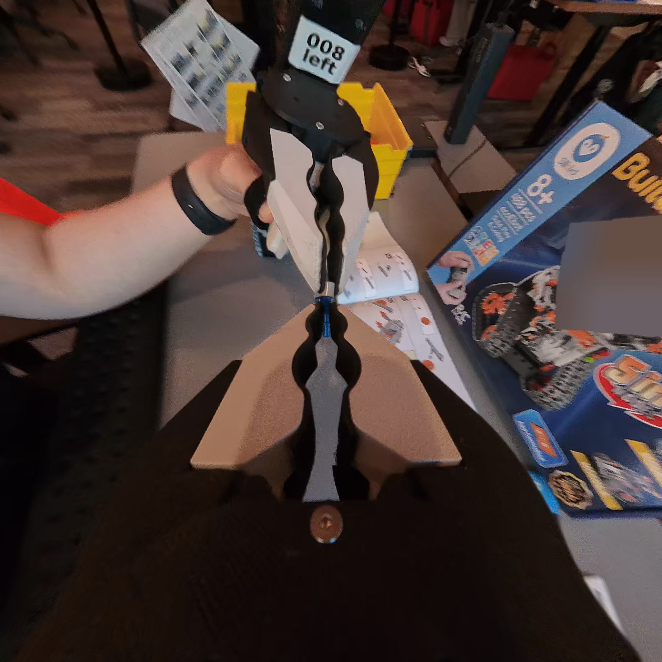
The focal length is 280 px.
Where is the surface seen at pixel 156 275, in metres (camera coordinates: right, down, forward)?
(-0.192, -0.061, 0.306)

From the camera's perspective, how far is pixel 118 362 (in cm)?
31.2

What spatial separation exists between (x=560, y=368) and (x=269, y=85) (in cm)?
33.5

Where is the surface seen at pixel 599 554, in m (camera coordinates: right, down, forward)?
(0.264, 0.219, 0.273)

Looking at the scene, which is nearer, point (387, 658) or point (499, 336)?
point (387, 658)

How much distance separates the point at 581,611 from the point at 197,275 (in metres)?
0.449

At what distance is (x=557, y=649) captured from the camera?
38 millimetres

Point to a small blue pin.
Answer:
[326, 320]

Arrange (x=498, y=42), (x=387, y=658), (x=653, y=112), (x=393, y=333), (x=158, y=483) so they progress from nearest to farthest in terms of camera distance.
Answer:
1. (x=387, y=658)
2. (x=158, y=483)
3. (x=393, y=333)
4. (x=498, y=42)
5. (x=653, y=112)

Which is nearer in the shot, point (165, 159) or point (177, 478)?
point (177, 478)

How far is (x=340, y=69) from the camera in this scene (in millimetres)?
187

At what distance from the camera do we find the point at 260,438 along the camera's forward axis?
70 mm

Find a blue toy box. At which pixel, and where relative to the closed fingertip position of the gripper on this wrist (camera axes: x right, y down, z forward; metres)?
[537,322], offset (0.214, 0.004, 0.132)

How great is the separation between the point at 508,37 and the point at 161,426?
2.637 feet

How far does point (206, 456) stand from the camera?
0.066 metres

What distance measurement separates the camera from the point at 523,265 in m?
0.297

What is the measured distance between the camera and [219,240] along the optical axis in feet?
1.445

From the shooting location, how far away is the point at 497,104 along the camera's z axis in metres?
2.365

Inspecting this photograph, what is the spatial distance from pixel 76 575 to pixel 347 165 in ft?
0.680
